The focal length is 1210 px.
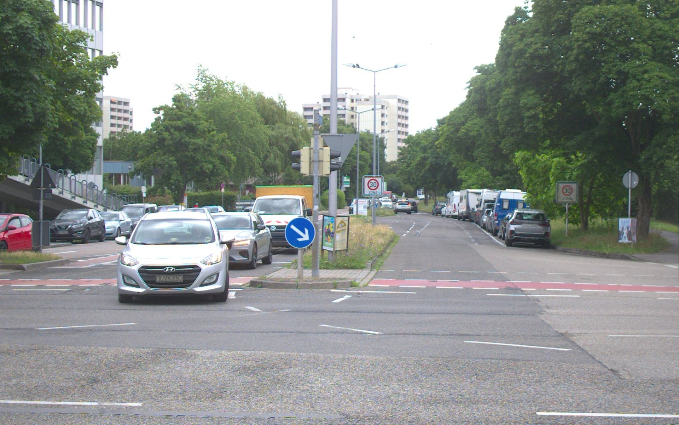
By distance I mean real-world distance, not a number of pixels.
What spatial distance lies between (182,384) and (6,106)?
22965 millimetres

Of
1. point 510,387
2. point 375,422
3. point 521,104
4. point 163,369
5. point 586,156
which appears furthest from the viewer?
point 586,156

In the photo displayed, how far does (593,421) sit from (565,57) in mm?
37437

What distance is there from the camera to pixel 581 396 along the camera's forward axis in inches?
361

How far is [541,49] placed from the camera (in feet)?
146

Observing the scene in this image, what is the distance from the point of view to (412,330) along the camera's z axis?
1477 cm

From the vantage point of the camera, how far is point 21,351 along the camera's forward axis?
12054mm

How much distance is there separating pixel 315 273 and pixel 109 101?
33.2 feet

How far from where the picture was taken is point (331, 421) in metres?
8.15

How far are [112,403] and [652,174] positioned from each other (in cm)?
4000

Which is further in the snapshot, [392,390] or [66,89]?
[66,89]

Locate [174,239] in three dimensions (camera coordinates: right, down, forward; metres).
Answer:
(-2.71, 0.53, 20.25)

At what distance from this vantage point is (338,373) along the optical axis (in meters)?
10.5

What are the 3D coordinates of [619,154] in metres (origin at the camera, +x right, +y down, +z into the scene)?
(10.68, -2.01, 45.80)

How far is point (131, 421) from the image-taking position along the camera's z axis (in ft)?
26.4

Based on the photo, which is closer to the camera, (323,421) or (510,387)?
(323,421)

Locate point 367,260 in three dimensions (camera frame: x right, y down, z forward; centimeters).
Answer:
(77, 132, 3093)

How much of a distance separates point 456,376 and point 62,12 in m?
22.6

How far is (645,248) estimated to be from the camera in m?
42.5

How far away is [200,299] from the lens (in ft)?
64.5

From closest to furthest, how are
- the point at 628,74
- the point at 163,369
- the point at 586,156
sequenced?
1. the point at 163,369
2. the point at 628,74
3. the point at 586,156

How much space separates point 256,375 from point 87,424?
8.52 feet

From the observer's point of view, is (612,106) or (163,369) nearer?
(163,369)
